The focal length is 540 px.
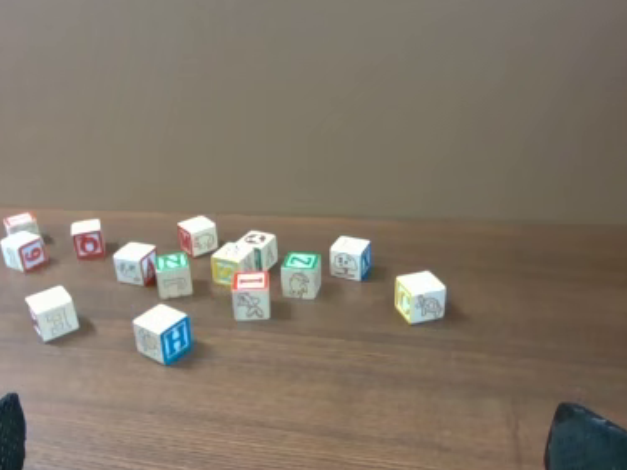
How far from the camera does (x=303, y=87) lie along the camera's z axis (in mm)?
580

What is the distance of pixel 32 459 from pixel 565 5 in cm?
57.2

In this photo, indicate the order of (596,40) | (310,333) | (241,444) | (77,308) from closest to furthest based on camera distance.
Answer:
(241,444), (310,333), (77,308), (596,40)

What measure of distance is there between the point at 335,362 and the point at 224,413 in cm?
9.2

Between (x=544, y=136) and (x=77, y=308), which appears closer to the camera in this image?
(x=77, y=308)

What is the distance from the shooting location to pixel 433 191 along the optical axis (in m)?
0.615

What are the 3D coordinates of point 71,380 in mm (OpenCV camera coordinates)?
(-177, 106, 387)

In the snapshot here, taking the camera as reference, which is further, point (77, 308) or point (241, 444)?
point (77, 308)

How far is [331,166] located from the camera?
617mm

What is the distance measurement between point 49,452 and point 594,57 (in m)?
0.568

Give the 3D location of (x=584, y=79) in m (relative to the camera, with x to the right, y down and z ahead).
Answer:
(0.265, -0.153, 0.542)

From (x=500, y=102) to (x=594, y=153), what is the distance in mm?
112

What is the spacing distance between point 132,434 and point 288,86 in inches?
15.15

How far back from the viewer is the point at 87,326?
0.448 meters

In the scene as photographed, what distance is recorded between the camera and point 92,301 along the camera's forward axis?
1.589 ft

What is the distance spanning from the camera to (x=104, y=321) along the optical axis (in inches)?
17.95

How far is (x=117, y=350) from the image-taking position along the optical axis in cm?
41.9

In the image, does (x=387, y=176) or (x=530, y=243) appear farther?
(x=387, y=176)

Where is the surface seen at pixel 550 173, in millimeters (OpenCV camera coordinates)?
(252, -66, 589)

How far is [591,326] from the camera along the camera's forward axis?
1.440ft

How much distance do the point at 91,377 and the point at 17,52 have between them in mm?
419

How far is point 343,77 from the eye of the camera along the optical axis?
0.571m

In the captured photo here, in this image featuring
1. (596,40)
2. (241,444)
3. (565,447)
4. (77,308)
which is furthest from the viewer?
(596,40)
